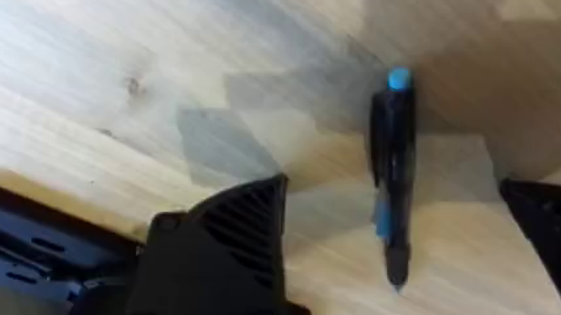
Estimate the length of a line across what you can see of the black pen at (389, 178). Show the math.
Physical size ≈ 1.6 cm
Opposite edges: (373, 178), (413, 178)
Size in the image = 413 - 373 = 40 px
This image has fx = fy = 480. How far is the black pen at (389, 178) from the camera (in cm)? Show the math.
Depth = focal length × physical size / size in the image = 480 × 1.6 / 40 = 19.2 cm
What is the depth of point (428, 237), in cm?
22.6
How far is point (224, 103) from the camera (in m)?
0.173
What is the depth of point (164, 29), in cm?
15.2
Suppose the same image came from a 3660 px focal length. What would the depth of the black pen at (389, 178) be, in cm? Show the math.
Depth = focal length × physical size / size in the image = 3660 × 1.6 / 40 = 146.4 cm
